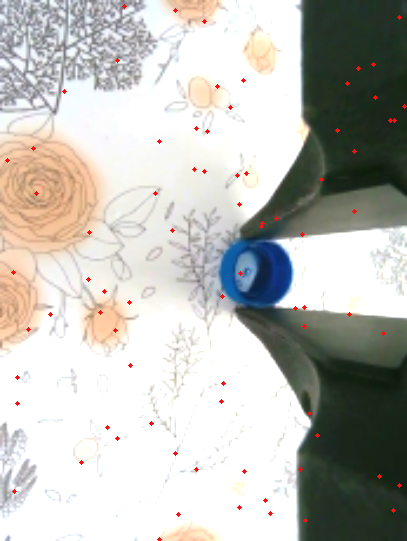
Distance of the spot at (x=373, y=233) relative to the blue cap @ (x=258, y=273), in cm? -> ~9.2 centimetres
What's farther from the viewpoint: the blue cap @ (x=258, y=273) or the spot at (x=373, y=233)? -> the spot at (x=373, y=233)
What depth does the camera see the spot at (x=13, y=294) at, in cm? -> ~11.5 centimetres
